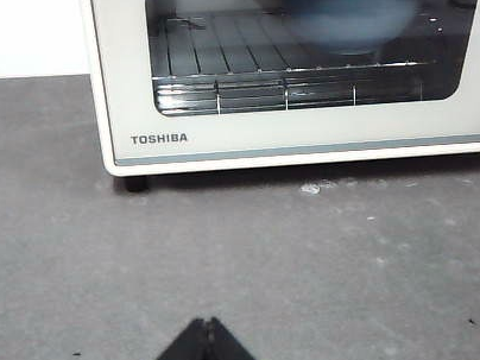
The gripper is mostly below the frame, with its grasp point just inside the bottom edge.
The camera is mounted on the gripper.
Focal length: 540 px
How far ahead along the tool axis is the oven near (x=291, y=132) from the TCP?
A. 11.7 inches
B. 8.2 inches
A. 11.7 inches
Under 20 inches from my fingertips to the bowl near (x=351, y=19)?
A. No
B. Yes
B. Yes
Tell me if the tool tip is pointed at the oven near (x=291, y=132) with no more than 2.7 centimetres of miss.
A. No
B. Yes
A. No
